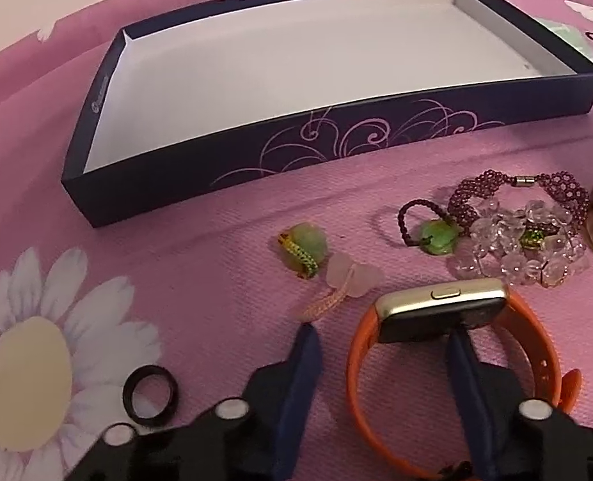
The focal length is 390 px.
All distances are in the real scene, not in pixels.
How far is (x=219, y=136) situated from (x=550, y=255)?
0.448 feet

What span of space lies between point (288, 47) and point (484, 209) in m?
0.179

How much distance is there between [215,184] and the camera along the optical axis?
17.4 cm

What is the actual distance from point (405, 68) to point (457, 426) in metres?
0.206

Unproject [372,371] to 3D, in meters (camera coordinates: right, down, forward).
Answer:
(0.023, 0.042, 0.120)

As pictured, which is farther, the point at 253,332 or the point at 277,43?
the point at 277,43

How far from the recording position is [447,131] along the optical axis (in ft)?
0.588

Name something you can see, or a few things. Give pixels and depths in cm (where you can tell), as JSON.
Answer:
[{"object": "empty dark blue box", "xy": [403, 131], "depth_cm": 17.4}, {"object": "black ring", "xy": [152, 393]}, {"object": "orange watch", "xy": [532, 343], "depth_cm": 10.4}, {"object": "green pendant", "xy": [304, 243], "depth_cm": 14.2}]

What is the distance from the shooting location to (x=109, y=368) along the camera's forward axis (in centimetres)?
13.1

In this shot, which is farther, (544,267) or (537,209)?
(537,209)

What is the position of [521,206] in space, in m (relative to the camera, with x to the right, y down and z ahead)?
(0.097, -0.015, 0.150)

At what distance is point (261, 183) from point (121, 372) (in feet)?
0.328

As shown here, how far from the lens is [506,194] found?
6.14 inches

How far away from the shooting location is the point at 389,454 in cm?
9.6

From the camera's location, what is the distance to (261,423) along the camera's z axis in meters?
0.079

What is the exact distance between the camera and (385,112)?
16.2cm

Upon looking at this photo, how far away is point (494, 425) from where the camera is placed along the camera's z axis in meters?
0.067

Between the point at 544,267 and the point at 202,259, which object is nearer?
the point at 544,267
